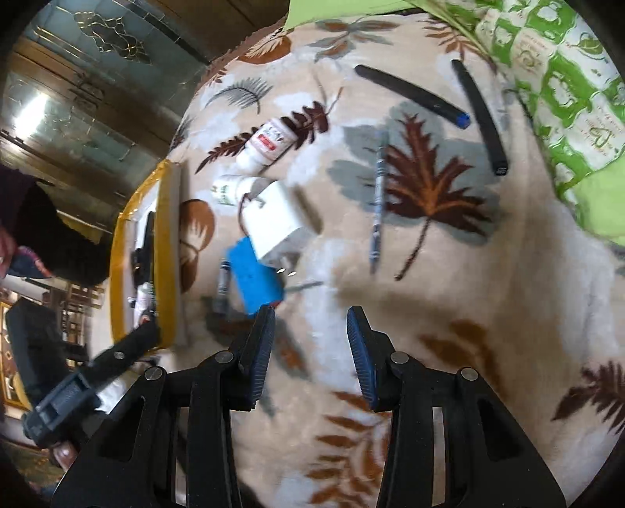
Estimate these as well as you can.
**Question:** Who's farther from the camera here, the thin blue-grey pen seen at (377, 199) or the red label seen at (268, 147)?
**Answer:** the red label

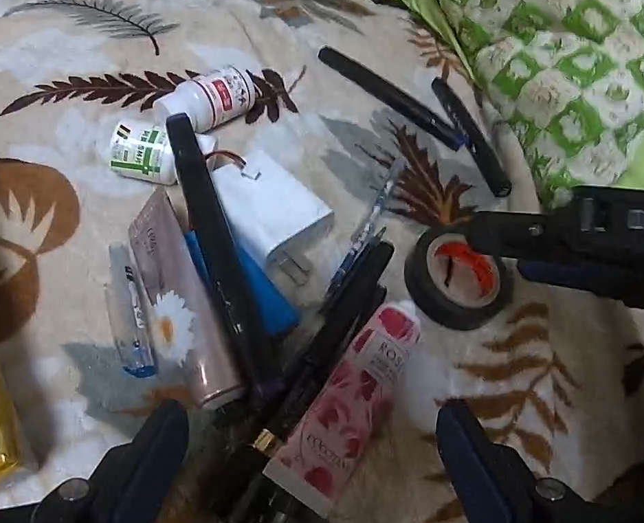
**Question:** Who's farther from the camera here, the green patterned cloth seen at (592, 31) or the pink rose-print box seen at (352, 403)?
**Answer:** the green patterned cloth

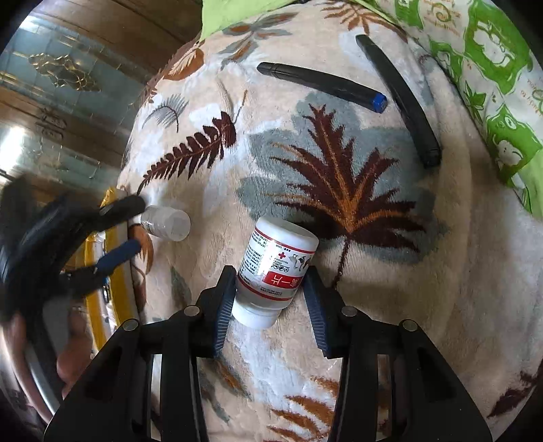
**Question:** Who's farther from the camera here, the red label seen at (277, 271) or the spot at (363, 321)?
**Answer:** the red label seen at (277, 271)

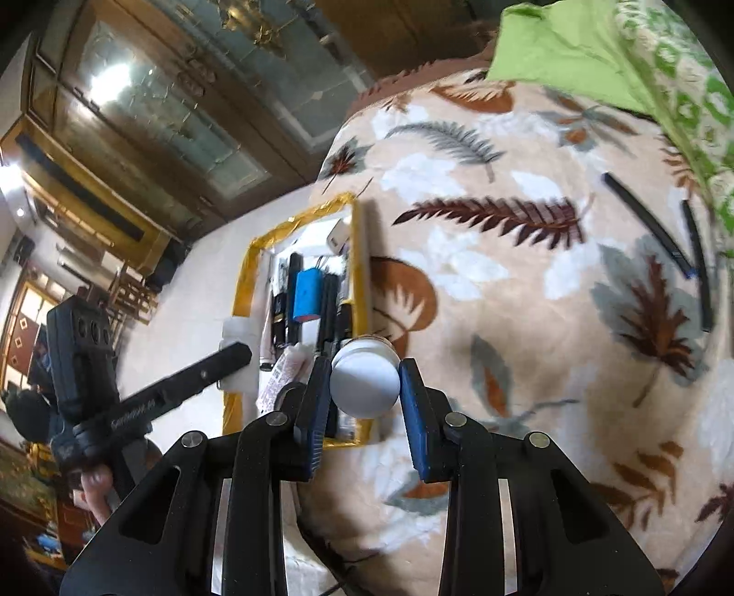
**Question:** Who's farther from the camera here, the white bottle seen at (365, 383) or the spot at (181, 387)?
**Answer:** the spot at (181, 387)

